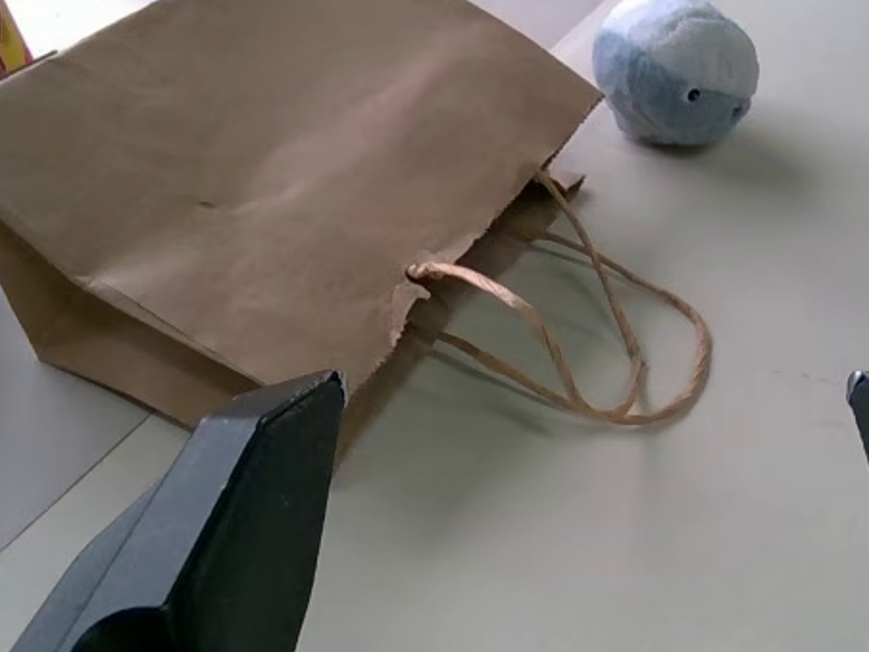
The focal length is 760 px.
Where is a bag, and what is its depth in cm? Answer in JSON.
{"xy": [250, 166], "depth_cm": 26.6}
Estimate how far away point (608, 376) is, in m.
0.284
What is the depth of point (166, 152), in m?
0.256
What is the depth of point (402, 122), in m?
0.290
